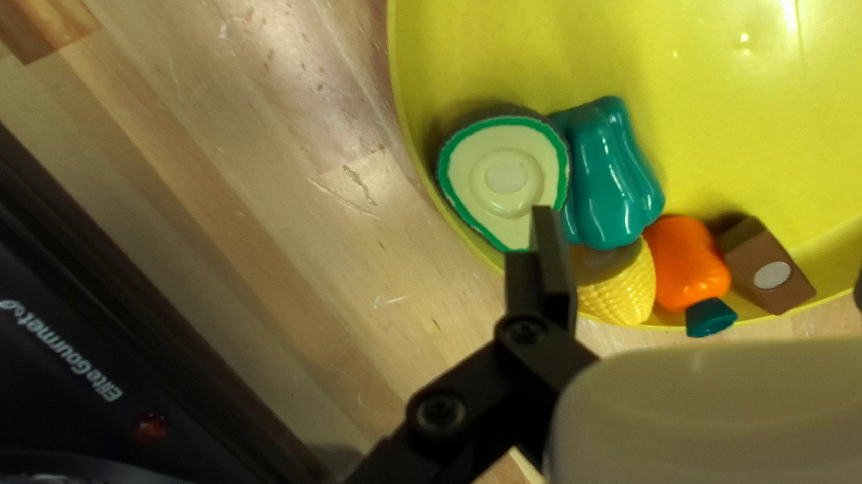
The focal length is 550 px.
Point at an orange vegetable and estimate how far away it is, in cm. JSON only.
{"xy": [693, 273], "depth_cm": 22.4}
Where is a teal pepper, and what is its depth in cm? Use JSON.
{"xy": [614, 205], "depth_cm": 20.8}
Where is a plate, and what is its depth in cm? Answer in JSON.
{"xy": [785, 54], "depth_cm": 20.3}
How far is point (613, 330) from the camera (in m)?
0.285
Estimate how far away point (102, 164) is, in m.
0.216
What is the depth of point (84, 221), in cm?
22.8
